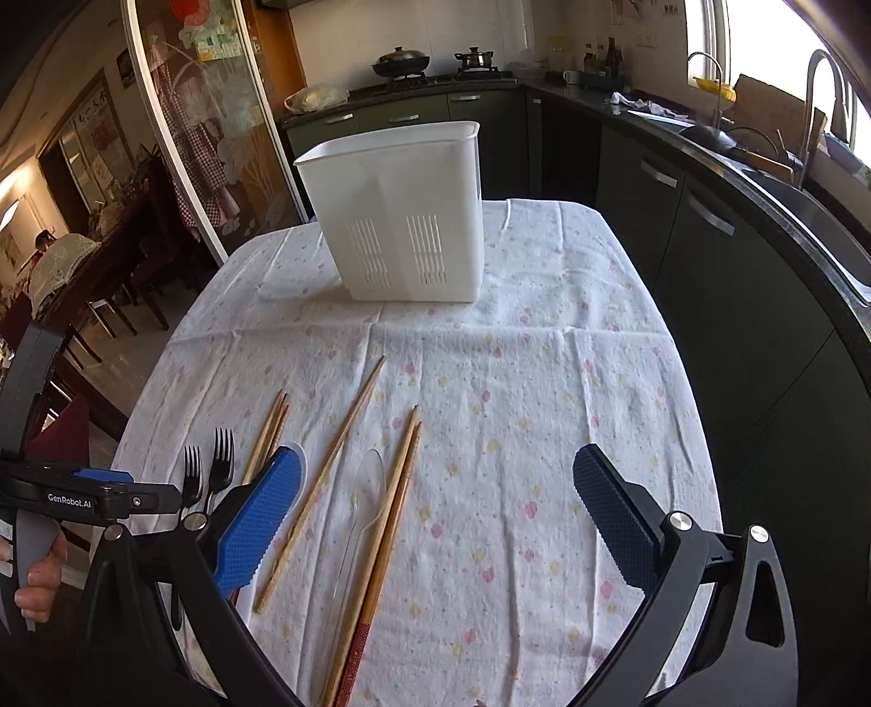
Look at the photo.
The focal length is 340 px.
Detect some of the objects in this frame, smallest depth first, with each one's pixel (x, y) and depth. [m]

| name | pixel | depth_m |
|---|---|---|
| clear plastic spoon | [366, 500] | 0.209 |
| black fork | [191, 494] | 0.219 |
| black fork | [220, 477] | 0.227 |
| wooden chopstick | [254, 464] | 0.233 |
| white plastic container | [398, 210] | 0.244 |
| wooden chopstick | [362, 397] | 0.259 |
| plastic bag | [319, 97] | 1.314 |

